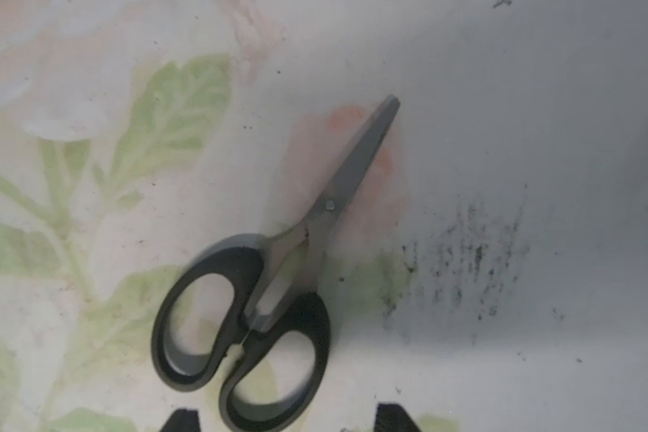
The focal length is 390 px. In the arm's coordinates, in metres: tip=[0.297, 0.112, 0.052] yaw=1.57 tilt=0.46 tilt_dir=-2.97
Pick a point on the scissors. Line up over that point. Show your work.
Scissors: at (250, 266)
Spot straight below the gripper: (285, 350)
Gap right in the image ≈ -0.012 m
Gap up in the image ≈ 0.028 m
Image right, in the arm's axes = (cos(yaw), sin(yaw)) = (cos(1.57), sin(1.57)) = (0.001, 1.000)
Image up, in the arm's axes = (-sin(yaw), cos(yaw)) = (-1.000, 0.001)
Move = gap right · image right + gap up · image up = -0.012 · (0.001, 1.000) + 0.028 · (-1.000, 0.001) = (-0.028, -0.012) m
Goal = tip + move = (0.297, 0.112) + (-0.028, -0.012) = (0.269, 0.100) m
Distance to move = √((-0.028)² + (-0.012)²) = 0.030 m
Lined up before the move (within 0.02 m)? 0.030 ≥ 0.02, so no
